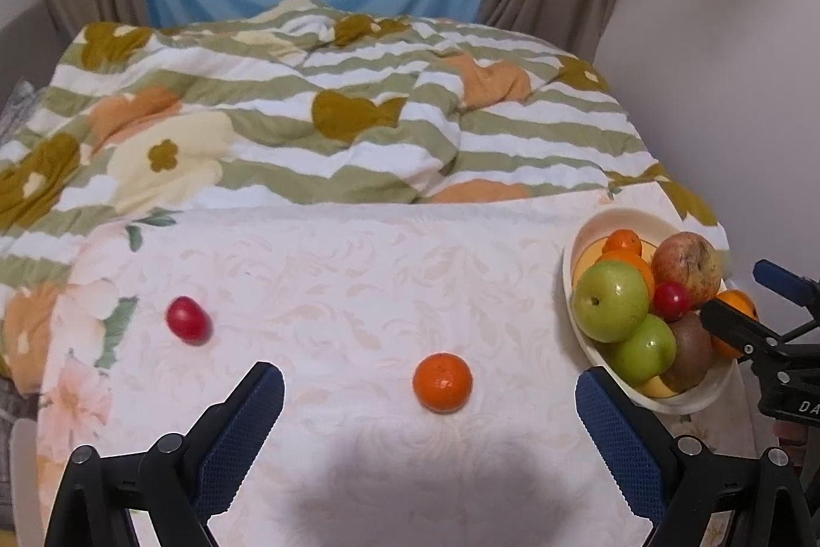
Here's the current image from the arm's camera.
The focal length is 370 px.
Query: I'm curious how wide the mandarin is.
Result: ~3.7cm
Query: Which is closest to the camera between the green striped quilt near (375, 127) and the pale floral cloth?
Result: the pale floral cloth
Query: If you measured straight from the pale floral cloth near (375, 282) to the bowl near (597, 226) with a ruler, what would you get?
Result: ~20.2cm
